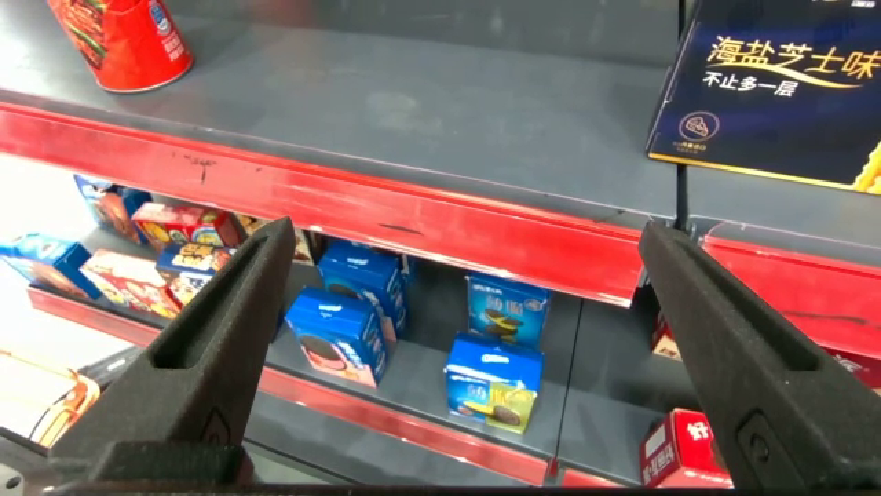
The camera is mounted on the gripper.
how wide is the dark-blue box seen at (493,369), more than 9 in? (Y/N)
N
